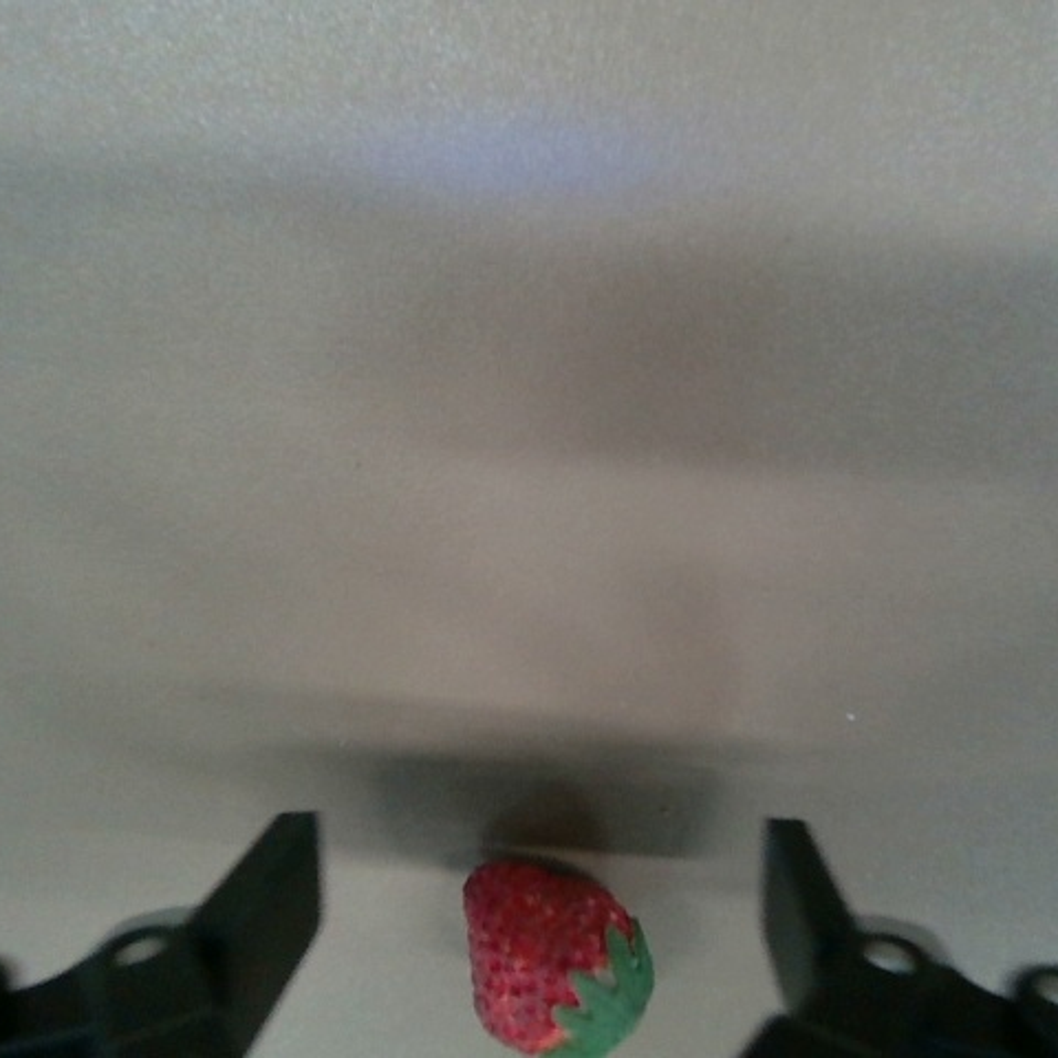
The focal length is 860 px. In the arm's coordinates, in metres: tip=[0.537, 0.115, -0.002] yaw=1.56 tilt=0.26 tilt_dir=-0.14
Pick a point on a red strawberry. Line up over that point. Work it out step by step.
Red strawberry: pixel (563, 968)
Where the gripper would land: (549, 836)
Offset right in the image ≈ 0.004 m
Offset up in the image ≈ -0.011 m
Image right, in the arm's axes = (cos(yaw), sin(yaw)) = (cos(1.56), sin(1.56)) = (0.011, 1.000)
Image up, in the arm's axes = (-sin(yaw), cos(yaw)) = (-1.000, 0.011)
Move = offset right × image right + offset up × image up = 0.004 × (0.011, 1.000) + (-0.011) × (-1.000, 0.011) = (0.011, 0.004) m
New position = tip + move = (0.537, 0.115) + (0.011, 0.004) = (0.548, 0.119) m
Length of the move = √(0.011² + 0.004²) = 0.012 m
Lined up before moving (within 0.02 m)? 0.012 < 0.02, so yes
